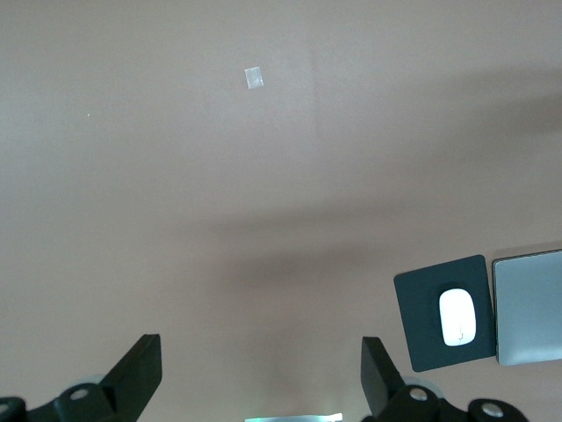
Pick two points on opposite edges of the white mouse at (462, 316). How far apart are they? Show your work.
True size ~ 5.8 cm
Edge pixels: (441, 319), (474, 315)
Size in pixels = sqrt((474 - 441)**2 + (319 - 315)**2) = 33 px
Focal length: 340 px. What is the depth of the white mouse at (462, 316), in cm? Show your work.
Depth = focal length * true size / size in pixels = 340 * 5.8 / 33 = 59.8 cm
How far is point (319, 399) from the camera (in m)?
0.67
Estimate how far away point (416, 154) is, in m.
0.56
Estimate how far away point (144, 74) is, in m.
0.54
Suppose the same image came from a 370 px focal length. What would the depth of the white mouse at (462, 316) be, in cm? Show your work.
Depth = focal length * true size / size in pixels = 370 * 5.8 / 33 = 65.0 cm
